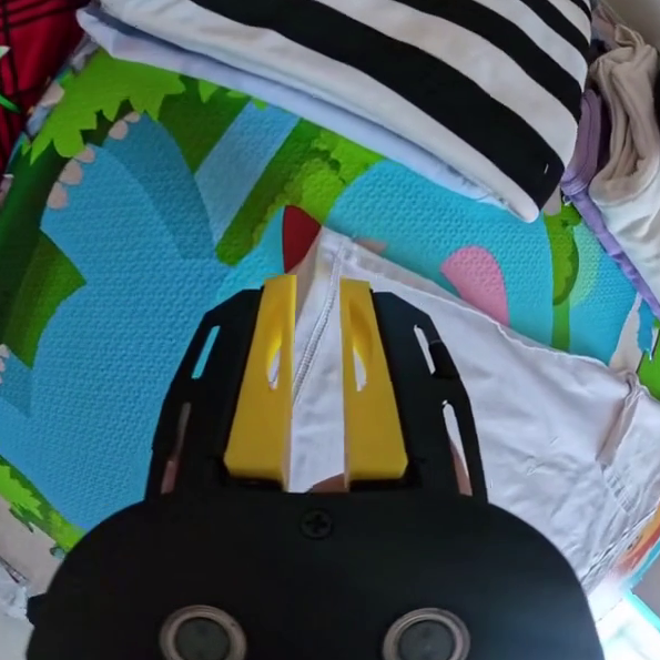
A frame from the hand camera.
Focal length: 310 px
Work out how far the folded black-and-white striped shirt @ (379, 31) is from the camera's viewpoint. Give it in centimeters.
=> 12.0 centimeters
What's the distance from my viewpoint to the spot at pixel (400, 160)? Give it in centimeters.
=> 20.5 centimeters
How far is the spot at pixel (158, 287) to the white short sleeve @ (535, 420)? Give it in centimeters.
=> 34.9 centimeters
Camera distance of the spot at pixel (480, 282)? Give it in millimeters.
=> 235 millimeters
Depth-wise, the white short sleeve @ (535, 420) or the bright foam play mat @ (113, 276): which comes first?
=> The bright foam play mat
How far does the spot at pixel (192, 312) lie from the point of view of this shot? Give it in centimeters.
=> 21.6 centimeters
